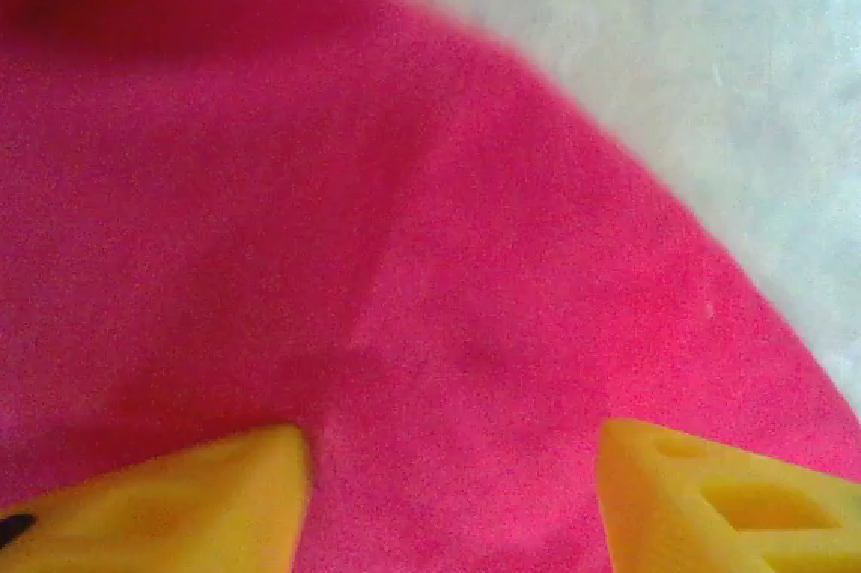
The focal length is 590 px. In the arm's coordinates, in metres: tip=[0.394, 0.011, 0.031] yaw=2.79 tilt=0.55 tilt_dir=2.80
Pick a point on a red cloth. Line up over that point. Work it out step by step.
Red cloth: pixel (273, 196)
Going straight down, the gripper lands at: (421, 419)
Offset right in the picture ≈ -0.018 m
Offset up in the picture ≈ 0.043 m
Picture right, in the arm's axes = (cos(yaw), sin(yaw)) = (cos(2.79), sin(2.79)) = (-0.939, 0.344)
Picture up, in the arm's axes = (-sin(yaw), cos(yaw)) = (-0.344, -0.939)
Move = offset right × picture right + offset up × picture up = -0.018 × (-0.939, 0.344) + 0.043 × (-0.344, -0.939) = (0.002, -0.047) m
Target = tip + move = (0.394, 0.011) + (0.002, -0.047) = (0.396, -0.036) m
Distance to move = √(0.002² + (-0.047)²) = 0.047 m
Lined up before the move (within 0.02 m)? 0.047 ≥ 0.02, so no
